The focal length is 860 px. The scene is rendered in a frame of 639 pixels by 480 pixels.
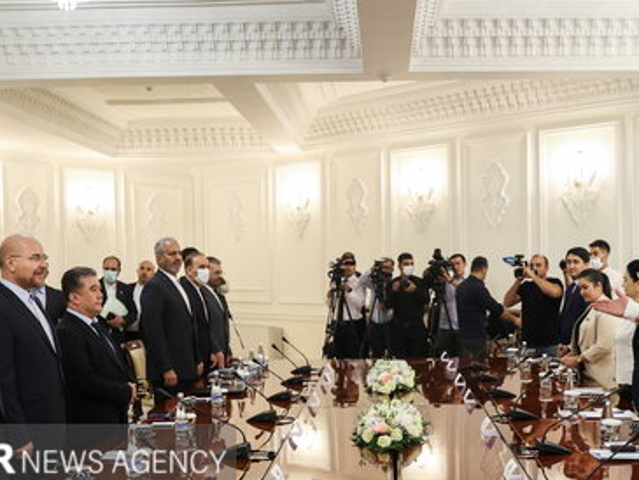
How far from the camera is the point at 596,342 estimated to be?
512 cm

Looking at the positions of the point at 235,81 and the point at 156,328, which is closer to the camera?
the point at 156,328

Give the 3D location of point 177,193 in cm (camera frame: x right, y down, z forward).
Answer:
(-196, -64, 1220)

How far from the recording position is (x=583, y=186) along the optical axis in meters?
8.14

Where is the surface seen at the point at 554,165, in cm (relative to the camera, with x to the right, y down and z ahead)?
(233, -74, 842)

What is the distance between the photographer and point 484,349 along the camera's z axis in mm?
7352

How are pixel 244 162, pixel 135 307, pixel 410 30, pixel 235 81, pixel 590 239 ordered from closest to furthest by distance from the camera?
pixel 410 30, pixel 235 81, pixel 590 239, pixel 135 307, pixel 244 162

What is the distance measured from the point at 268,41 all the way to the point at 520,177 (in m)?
3.48

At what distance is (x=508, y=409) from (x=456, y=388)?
0.77m

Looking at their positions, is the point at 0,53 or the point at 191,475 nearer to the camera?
the point at 191,475

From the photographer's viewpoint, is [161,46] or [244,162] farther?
[244,162]

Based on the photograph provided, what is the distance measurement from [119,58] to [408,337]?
11.9 feet

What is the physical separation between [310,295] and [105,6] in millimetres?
5537

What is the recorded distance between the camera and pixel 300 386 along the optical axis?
510cm

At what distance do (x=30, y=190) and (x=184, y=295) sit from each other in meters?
6.12

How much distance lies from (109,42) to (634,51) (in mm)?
3761

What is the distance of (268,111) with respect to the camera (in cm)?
836

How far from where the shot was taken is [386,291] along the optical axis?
8.23 m

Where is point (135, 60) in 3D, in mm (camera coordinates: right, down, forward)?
(-1313, -1288, 6353)

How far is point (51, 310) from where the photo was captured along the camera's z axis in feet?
20.9

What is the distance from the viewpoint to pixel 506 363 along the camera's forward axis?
576cm

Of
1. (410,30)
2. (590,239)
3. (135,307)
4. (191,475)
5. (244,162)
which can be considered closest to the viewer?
(191,475)

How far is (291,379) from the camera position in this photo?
5291mm
